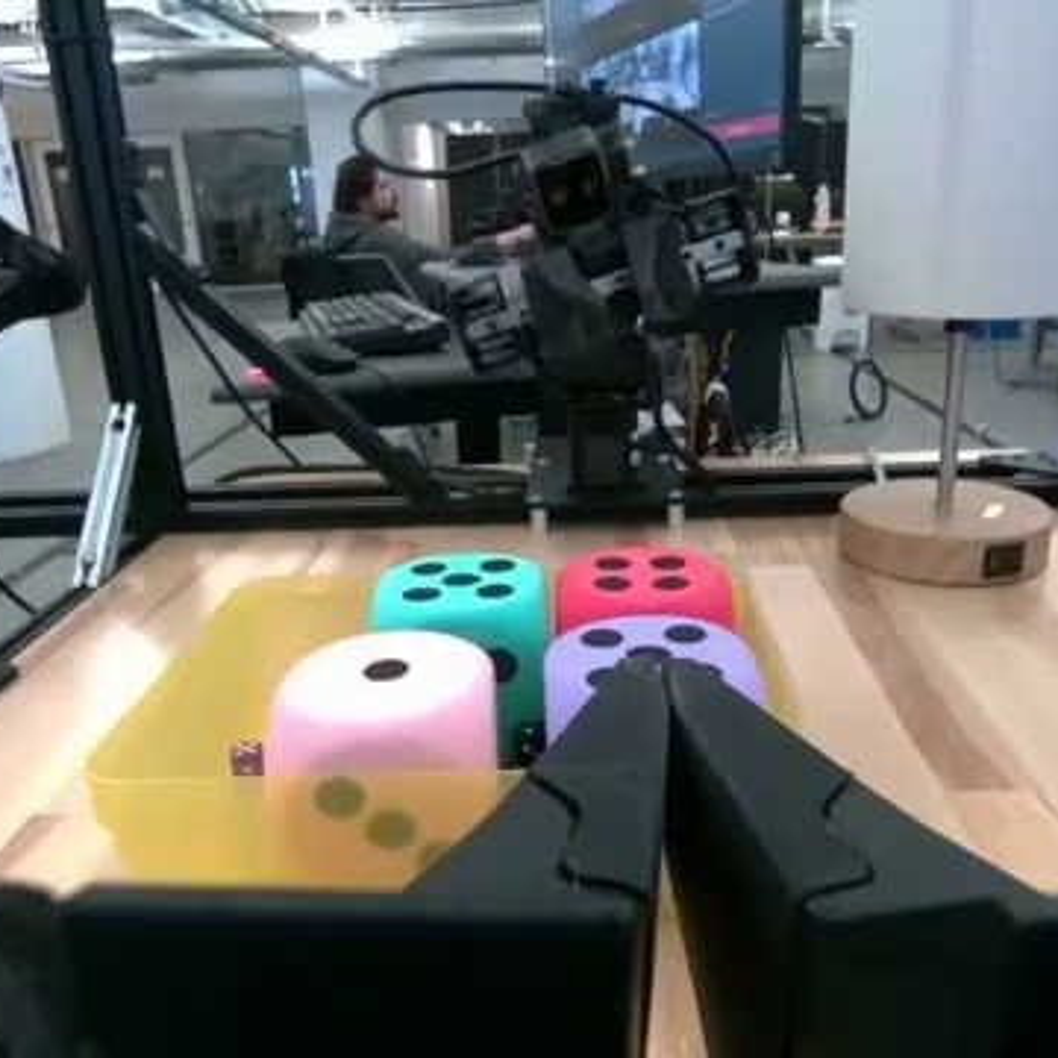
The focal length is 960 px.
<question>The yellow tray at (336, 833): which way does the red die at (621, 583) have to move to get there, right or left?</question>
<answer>Left.</answer>
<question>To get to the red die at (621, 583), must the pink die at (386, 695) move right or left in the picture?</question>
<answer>Right.</answer>
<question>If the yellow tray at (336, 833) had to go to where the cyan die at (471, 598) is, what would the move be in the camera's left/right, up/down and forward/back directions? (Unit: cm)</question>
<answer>Right by 3.7 cm, then up by 7.5 cm, then forward by 8.9 cm.</answer>
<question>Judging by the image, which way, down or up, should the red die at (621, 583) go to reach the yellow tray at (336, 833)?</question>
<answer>Down.</answer>
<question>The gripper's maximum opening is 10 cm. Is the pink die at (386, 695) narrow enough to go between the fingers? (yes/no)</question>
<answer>Yes.</answer>
